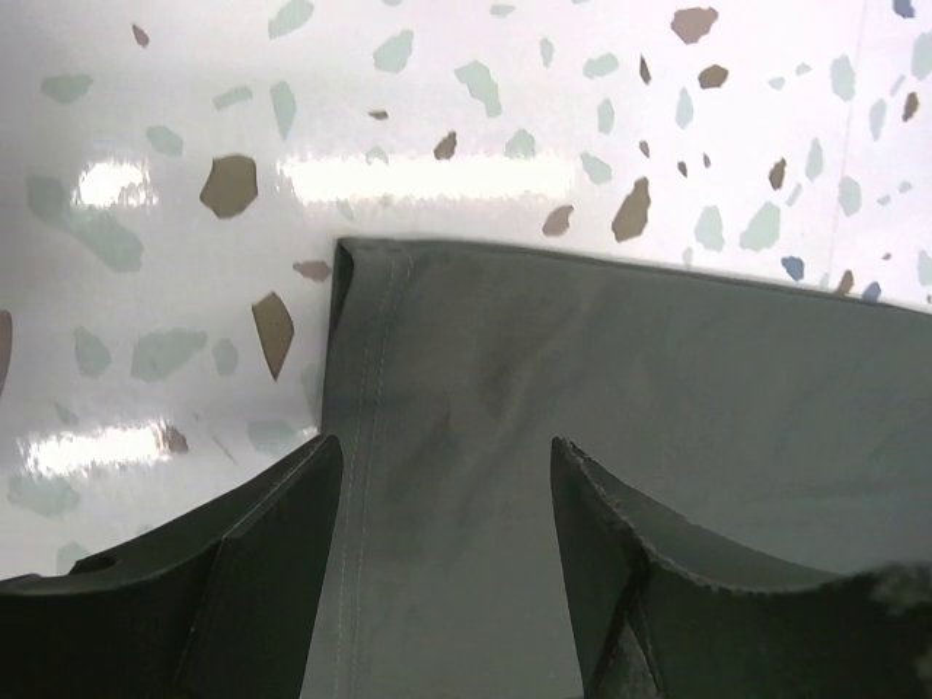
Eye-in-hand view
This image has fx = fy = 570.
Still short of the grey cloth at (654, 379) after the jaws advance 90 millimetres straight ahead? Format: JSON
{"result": false}
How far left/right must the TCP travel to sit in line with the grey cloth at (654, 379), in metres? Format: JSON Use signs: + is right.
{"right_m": 0.083}
